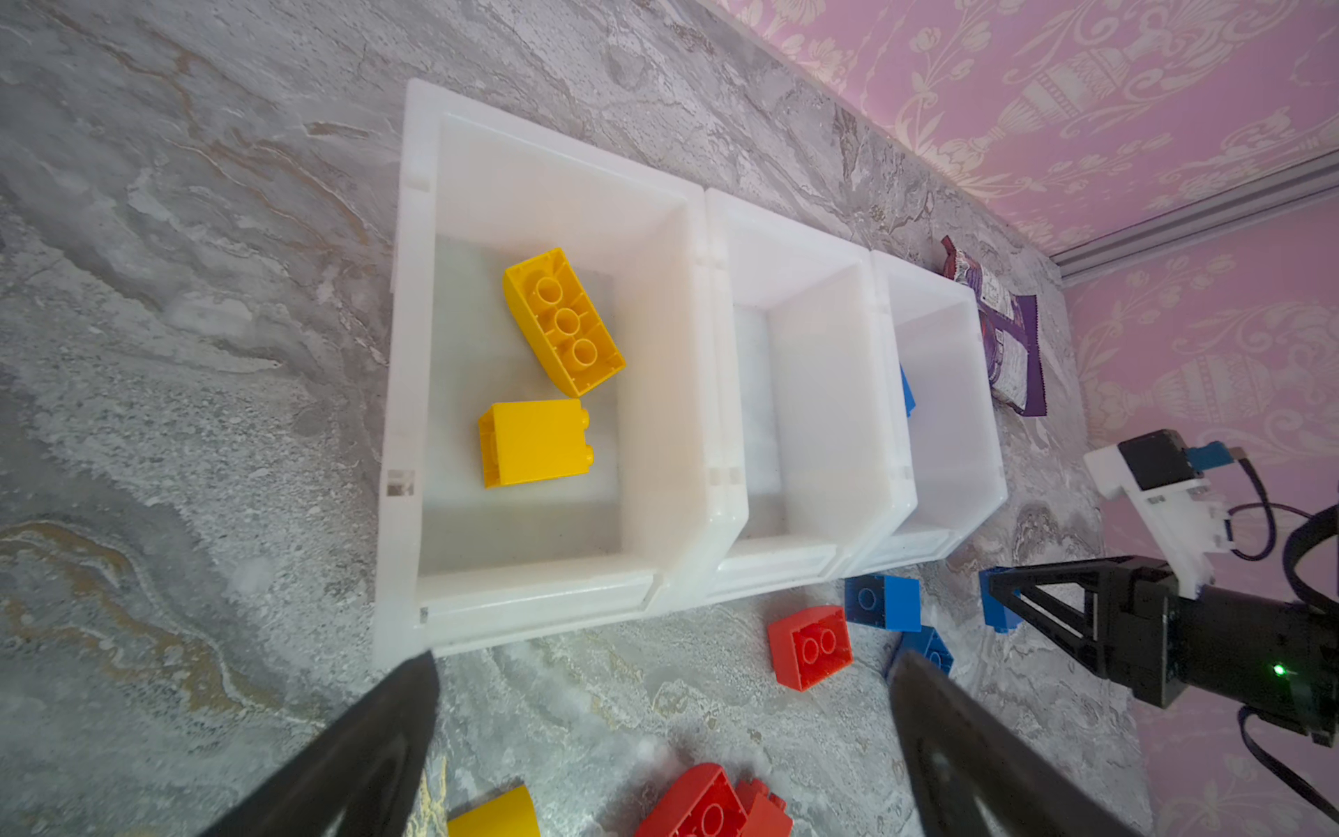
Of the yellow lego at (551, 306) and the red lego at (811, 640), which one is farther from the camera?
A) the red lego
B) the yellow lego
A
